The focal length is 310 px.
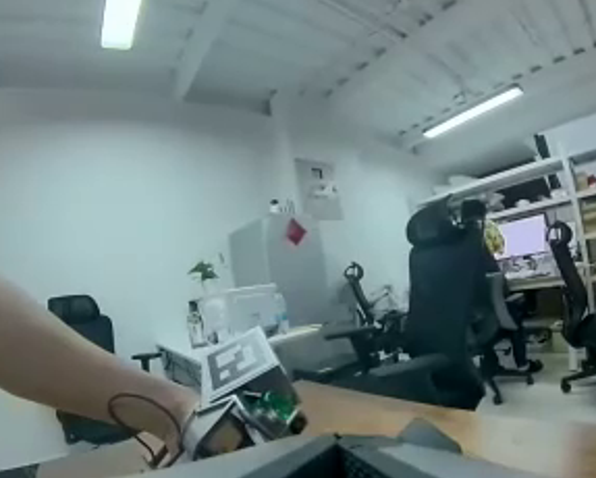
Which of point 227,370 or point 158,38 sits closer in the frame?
point 227,370

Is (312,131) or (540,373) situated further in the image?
(312,131)

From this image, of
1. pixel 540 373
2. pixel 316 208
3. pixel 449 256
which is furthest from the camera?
pixel 316 208

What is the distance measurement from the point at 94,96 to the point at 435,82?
321.4 centimetres

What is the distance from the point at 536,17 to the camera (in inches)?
78.61

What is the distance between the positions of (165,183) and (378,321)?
80.01 inches

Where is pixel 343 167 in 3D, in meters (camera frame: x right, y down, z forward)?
(0.474, -0.768, 3.303)

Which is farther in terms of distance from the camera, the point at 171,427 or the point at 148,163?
the point at 148,163

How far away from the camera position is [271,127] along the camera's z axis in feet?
10.200

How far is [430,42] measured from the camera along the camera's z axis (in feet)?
7.360

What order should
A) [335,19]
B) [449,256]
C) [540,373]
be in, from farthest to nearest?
[335,19], [540,373], [449,256]

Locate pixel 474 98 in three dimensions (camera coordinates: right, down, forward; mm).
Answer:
(2094, -1776, 3369)

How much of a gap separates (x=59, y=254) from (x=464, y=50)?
12.287 ft

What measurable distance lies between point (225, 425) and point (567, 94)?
14.443ft

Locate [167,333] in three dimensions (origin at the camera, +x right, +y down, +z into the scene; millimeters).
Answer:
(-980, 676, 2200)

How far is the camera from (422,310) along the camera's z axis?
3.827 feet

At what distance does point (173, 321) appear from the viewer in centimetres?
224.6

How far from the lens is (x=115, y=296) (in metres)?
2.091

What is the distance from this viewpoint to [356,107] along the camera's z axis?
3500mm

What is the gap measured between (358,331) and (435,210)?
1.961 ft

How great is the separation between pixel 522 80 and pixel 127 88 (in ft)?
13.006

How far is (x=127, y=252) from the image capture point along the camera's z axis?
86.74 inches

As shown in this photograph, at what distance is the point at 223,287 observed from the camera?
249.2cm
